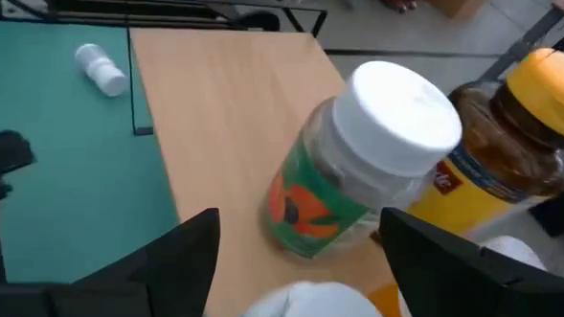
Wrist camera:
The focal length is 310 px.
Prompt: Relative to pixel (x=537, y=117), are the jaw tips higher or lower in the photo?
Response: Lower.

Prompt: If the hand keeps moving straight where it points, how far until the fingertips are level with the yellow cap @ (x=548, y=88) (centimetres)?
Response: 4 cm.

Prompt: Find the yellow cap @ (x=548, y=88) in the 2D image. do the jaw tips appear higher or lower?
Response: Lower.

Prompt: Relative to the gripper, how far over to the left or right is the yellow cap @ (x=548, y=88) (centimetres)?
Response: Right by 11 cm.

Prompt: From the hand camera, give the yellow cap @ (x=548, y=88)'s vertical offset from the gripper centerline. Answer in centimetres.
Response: Up by 4 cm.

